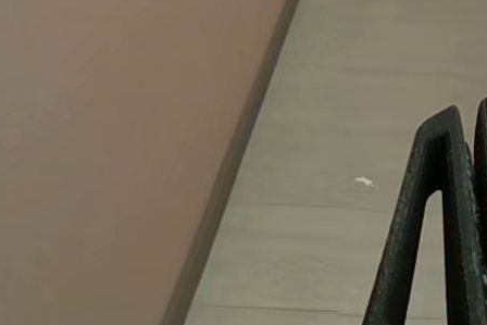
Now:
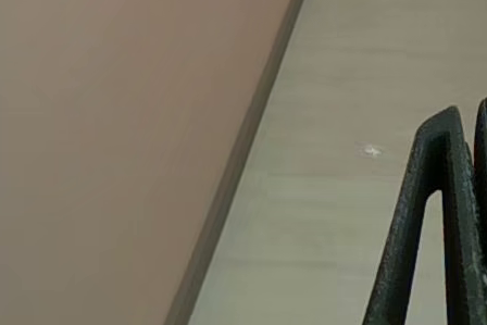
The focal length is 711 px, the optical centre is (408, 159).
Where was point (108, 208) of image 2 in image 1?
[70, 267]
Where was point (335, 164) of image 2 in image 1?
[325, 195]
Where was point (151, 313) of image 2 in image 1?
out of view
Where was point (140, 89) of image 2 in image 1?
[109, 132]
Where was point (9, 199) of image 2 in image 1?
out of view
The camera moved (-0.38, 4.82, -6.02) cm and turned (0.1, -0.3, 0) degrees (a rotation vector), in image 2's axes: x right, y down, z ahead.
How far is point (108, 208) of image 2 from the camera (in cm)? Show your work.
Same point in image 1: (70, 267)
Lens distortion: small
With the camera's turn undone = (70, 267) rotated by (-0.1, 0.3, 0) degrees = (74, 268)
Parallax in y = 268 - 208 = 60 px
Pixels from centre = 268 - 159 = 109 px
Depth = (focal length * move down - pixels from centre * move ahead) / parallax = (711 * 4.82 - 109 * (-6.02)) / 60 = (3427.02 - (-656.18)) / 60 = 4083.2 / 60 = 68.1 cm
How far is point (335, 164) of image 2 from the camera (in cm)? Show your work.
Same point in image 1: (325, 195)
Lens distortion: small
With the camera's turn undone = (325, 195) rotated by (-0.1, 0.3, 0) degrees = (329, 196)
Parallax in y = 196 - 164 = 32 px
Pixels from centre = 196 - 159 = 37 px
Depth = (focal length * move down - pixels from centre * move ahead) / parallax = (711 * 4.82 - 37 * (-6.02)) / 32 = (3427.02 - (-222.74)) / 32 = 3649.76 / 32 = 114.1 cm
